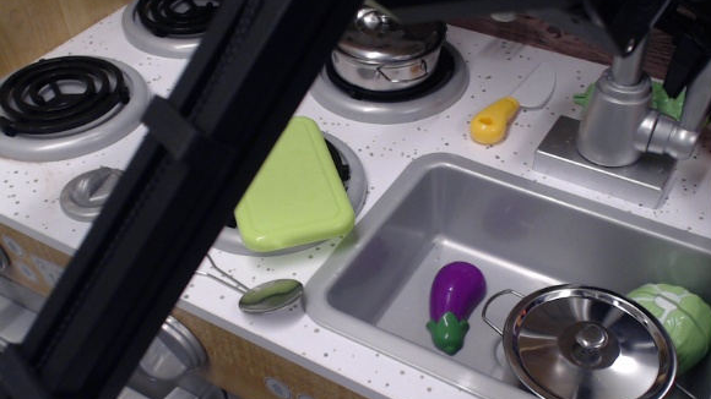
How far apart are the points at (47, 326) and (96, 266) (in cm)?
2.1
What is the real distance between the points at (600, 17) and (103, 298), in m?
0.133
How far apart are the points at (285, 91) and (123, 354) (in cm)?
7.7
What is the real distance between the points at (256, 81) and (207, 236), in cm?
4.1
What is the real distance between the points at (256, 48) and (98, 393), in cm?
9.4
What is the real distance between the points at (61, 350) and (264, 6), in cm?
9.4
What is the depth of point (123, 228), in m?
0.176
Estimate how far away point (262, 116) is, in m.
0.175
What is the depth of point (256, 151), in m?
0.179
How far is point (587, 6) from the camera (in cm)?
16.8
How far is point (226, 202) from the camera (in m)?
0.181
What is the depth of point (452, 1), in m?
0.167
